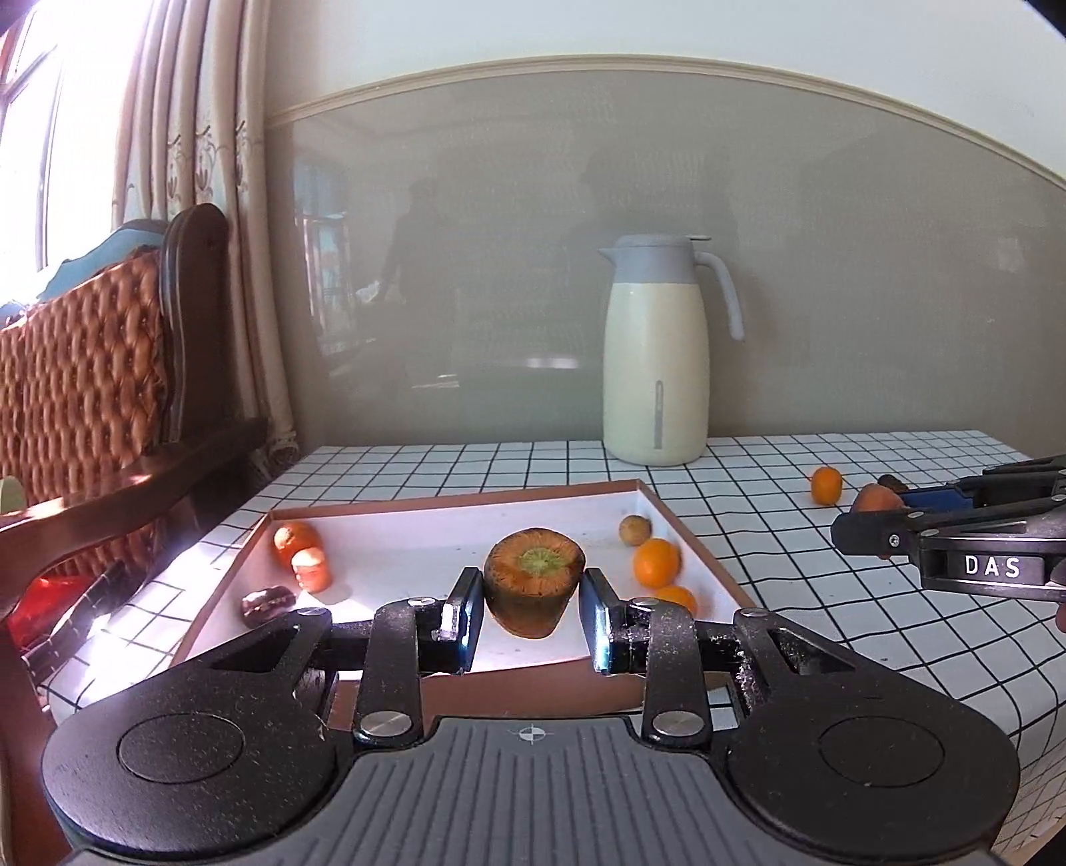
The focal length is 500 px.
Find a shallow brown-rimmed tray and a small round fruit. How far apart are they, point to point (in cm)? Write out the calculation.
Shallow brown-rimmed tray: at (405, 548), depth ≈ 41.8 cm
Small round fruit: at (657, 560), depth ≈ 34.2 cm
Offset across the image ≈ 19.8 cm
Depth offset = 41.8 - 34.2 = 7.6 cm
Total distance = √(offset across the image² + depth offset²) = √(19.8² + 7.6²) = 21.2 cm
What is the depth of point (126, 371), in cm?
52.3
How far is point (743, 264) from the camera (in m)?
0.627
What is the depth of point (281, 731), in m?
0.054
